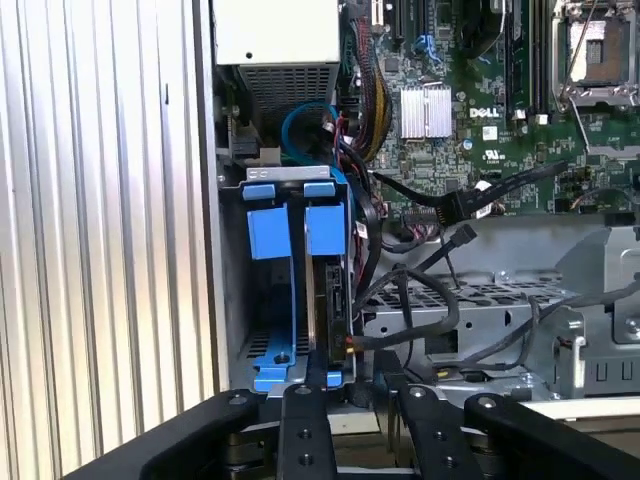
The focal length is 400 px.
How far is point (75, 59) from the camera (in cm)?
34.6
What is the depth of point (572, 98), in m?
0.340
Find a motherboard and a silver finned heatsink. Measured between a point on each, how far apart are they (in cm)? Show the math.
Motherboard: at (534, 77), depth ≈ 32.5 cm
Silver finned heatsink: at (425, 107), depth ≈ 33.4 cm
Offset across the image ≈ 9.1 cm
Depth offset = 33.4 - 32.5 = 0.9 cm
Straight-line distance = √(offset across the image² + depth offset²) = √(9.1² + 0.9²) = 9.1 cm
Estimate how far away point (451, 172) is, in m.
0.348
